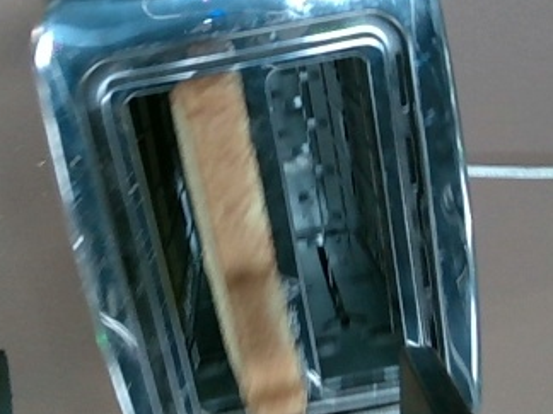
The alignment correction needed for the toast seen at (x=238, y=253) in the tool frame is 0.7 cm right and 0.2 cm up.
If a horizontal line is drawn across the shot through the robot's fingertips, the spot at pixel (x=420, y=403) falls below it.
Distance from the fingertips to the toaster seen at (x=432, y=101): 12.9 cm.
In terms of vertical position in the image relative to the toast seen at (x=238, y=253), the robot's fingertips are further down.
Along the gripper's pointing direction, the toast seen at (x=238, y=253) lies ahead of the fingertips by 7.7 cm.
